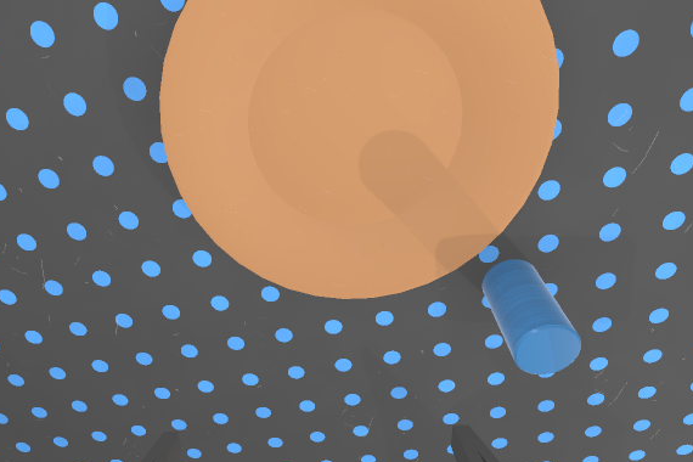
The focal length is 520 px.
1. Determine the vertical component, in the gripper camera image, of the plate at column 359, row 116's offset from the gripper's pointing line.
To line the gripper up with the plate in its own frame, it must move 2.1 in up.
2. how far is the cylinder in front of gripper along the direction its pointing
Projected onto the approach axis, the distance from the fingertips to the cylinder comes to 5.8 in.
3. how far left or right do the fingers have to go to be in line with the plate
The side offset from the fingertips to the plate works out to 1.0 in right.
